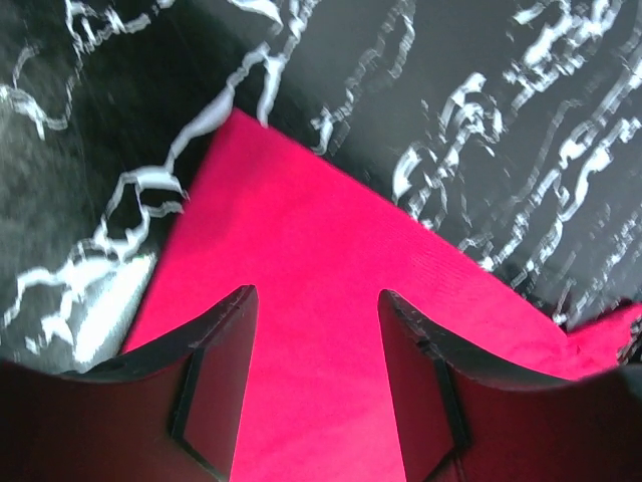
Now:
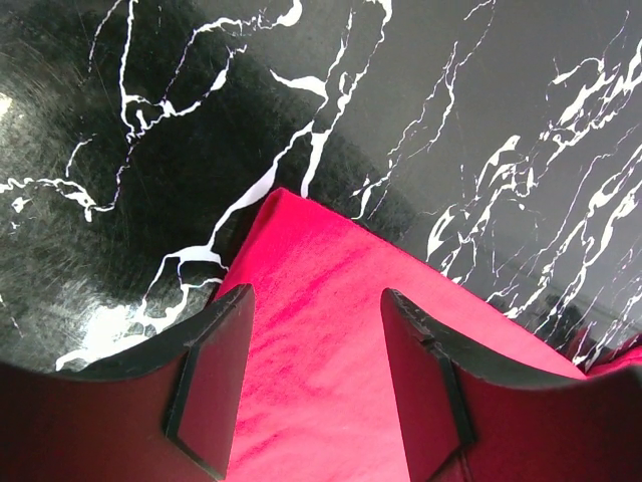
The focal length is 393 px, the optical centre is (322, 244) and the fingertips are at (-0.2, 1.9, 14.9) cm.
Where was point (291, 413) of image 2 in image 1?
[260, 352]
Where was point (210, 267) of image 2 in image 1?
[171, 195]
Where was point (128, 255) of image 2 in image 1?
[84, 172]
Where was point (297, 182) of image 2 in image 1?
[253, 107]
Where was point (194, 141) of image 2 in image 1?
[144, 58]
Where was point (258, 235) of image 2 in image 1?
[217, 161]
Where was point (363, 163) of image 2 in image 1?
[321, 92]
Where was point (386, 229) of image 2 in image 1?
[350, 164]
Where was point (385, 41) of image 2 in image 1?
out of view
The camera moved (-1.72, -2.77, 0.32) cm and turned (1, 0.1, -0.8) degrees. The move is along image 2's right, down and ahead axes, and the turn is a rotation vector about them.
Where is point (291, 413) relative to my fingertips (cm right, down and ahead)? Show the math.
Match in image 1: (260, 352)
Lens distortion: small
With the camera's turn undone = (260, 352) rotated by (-1, -0.1, 0.8) degrees = (257, 359)
Shift in y = 359 − 413 = -54 px
Pixels from centre = 359 − 244 = 115 px
Depth = (focal length × move down − pixels from centre × move ahead) ÷ shift = (393 × (-2.77) − 115 × 0.32) ÷ (-54) = (-1088.61 − 36.8) ÷ (-54) = -1125.41 ÷ (-54) = 20.8 cm
Right of the camera = (x − centre x) × depth ÷ focal length = (291 − 322) × 20.8 ÷ 393 = -1.6 cm
Down from the camera = (y − centre y) × depth ÷ focal length = (413 − 244) × 20.8 ÷ 393 = 8.9 cm
Offset = (right, down, depth) − fingertips = (-1.6, 8.9, 20.8) − (-0.2, 1.9, 14.9) = (-1.4, 7.0, 5.9) cm
Would the fingertips close on that exact spot? no
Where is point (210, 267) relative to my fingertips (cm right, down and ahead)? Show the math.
Match in image 1: (171, 195)
Lens distortion: small
With the camera's turn undone = (171, 195) rotated by (-1, -0.1, 0.8) degrees = (171, 200)
Shift in y = 200 − 267 = -67 px
Pixels from centre = 200 − 244 = -44 px
Depth = (focal length × move down − pixels from centre × move ahead) ÷ shift = (393 × (-2.77) − (-44) × 0.32) ÷ (-67) = (-1088.61 − (-14.08)) ÷ (-67) = -1074.53 ÷ (-67) = 16.0 cm
Right of the camera = (x − centre x) × depth ÷ focal length = (210 − 322) × 16.0 ÷ 393 = -4.6 cm
Down from the camera = (y − centre y) × depth ÷ focal length = (267 − 244) × 16.0 ÷ 393 = 0.9 cm
Offset = (right, down, depth) − fingertips = (-4.6, 0.9, 16.0) − (-0.2, 1.9, 14.9) = (-4.4, -1.0, 1.1) cm
Would the fingertips close on that exact spot? maybe
